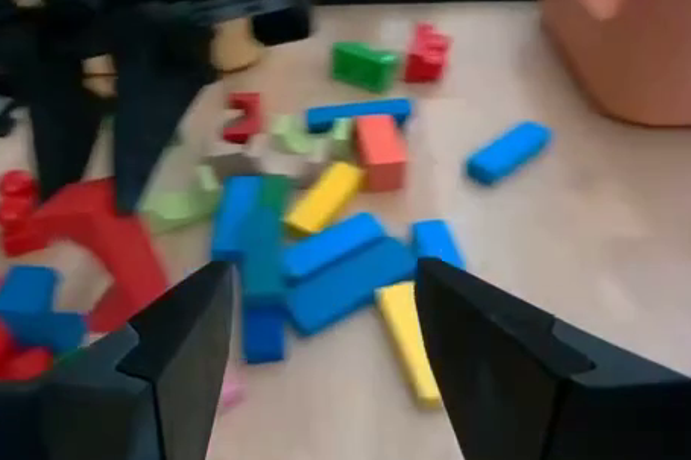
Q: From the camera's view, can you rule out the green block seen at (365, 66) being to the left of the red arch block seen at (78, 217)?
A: yes
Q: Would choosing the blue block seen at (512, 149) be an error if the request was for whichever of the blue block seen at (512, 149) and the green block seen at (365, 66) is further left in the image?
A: yes
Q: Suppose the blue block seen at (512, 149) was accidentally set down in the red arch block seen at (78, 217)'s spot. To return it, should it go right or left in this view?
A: right
